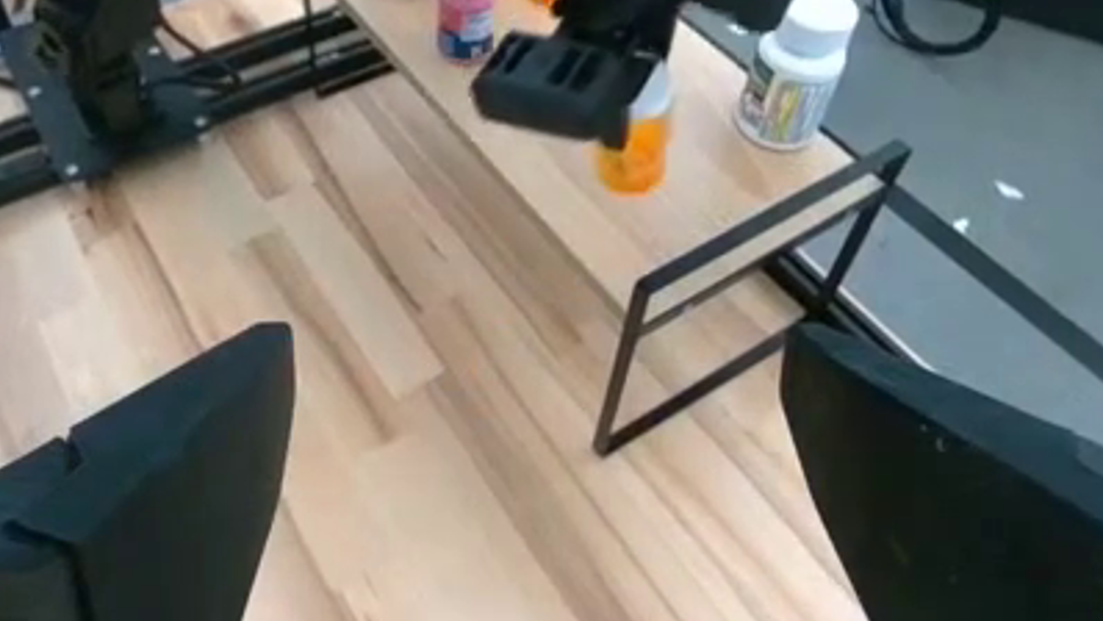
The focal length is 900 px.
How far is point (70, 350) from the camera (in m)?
0.622
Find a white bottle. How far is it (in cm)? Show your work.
Location: (799, 56)
Edge pixels: (756, 50), (837, 81)
Span in the image = √((837 - 756)² + (81 - 50)²) = 87 px
Physical span ≈ 4.9 cm
Depth = focal length × physical span / span in the image = 900 × 4.9 / 87 = 50.7 cm
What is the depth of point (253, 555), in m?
0.092
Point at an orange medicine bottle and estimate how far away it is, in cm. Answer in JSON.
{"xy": [622, 178], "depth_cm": 51.0}
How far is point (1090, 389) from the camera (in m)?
1.576
